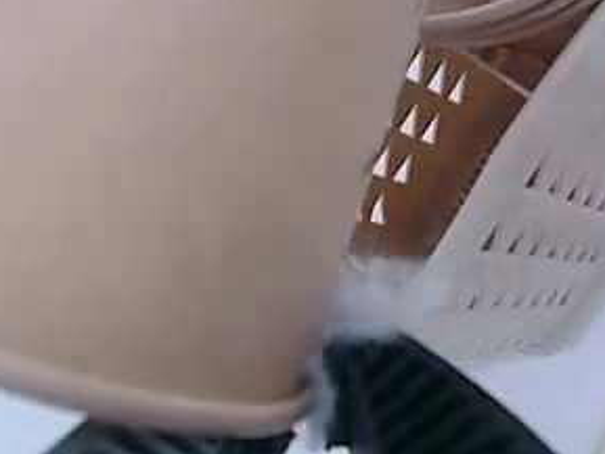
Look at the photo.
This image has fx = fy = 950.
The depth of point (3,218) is 12.0 cm.
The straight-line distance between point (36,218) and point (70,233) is 0.5 cm.
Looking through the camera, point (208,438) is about 14.2 cm away.
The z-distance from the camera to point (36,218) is 12.1 cm.
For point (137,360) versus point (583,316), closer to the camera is point (137,360).
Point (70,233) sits 12.3 cm from the camera.
